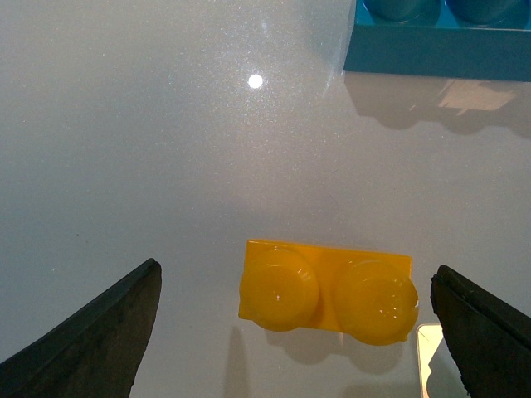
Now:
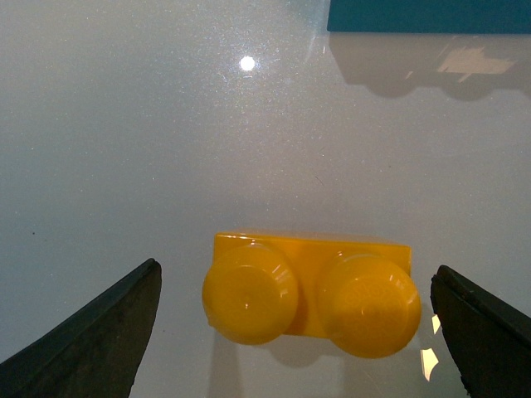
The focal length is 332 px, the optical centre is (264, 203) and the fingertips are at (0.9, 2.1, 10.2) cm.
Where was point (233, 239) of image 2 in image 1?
[262, 244]
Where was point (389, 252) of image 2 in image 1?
[393, 260]
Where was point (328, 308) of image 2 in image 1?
[343, 303]
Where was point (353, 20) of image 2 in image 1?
[367, 61]
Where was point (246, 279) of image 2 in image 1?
[276, 276]
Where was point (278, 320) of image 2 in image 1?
[302, 311]
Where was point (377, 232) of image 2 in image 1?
[383, 245]
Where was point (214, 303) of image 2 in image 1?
[249, 295]
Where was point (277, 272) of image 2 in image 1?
[301, 272]
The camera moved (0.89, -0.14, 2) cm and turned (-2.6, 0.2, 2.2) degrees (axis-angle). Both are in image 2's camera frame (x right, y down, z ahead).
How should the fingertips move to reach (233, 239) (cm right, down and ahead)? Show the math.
Match in image 1: (262, 244)
Lens distortion: small
Corrected for the turn = (262, 244) rotated by (2.6, -0.2, -2.2) degrees = (262, 229)
Shift in x = 262 - 233 = 29 px
Pixels from centre = 262 - 264 = -2 px
Depth = (focal length * move right - pixels from centre * move ahead) / shift = (332 * 0.89 - (-2) * 2) / 29 = (295.48 - (-4)) / 29 = 299.48 / 29 = 10.3 cm
Right of the camera = (x - centre x) * depth / focal length = (233 - 264) * 10.3 / 332 = -1.0 cm
Down from the camera = (y - centre y) * depth / focal length = (239 - 203) * 10.3 / 332 = 1.1 cm
From the fingertips = (right, down, depth) - fingertips = (-1.0, 1.1, 10.3) - (0.9, 2.1, 10.2) = (-1.9, -1.0, 0.1) cm
Between the fingers? maybe
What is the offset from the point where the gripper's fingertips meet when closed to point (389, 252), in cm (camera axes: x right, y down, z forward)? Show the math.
Match in image 1: (393, 260)
Lens distortion: small
Corrected for the turn = (393, 260) rotated by (2.6, -0.2, -2.2) degrees = (393, 240)
Shift in y = 240 - 252 = -12 px
Pixels from centre = 240 - 203 = 37 px
Depth = (focal length * move down - pixels from centre * move ahead) / shift = (332 * (-0.14) - 37 * 2) / (-12) = (-46.48 - 74) / (-12) = -120.48 / (-12) = 10.0 cm
Right of the camera = (x - centre x) * depth / focal length = (389 - 264) * 10.0 / 332 = 3.8 cm
Down from the camera = (y - centre y) * depth / focal length = (252 - 203) * 10.0 / 332 = 1.5 cm
From the fingertips = (right, down, depth) - fingertips = (3.8, 1.5, 10.0) - (0.9, 2.1, 10.2) = (2.9, -0.6, -0.2) cm
Between the fingers? maybe
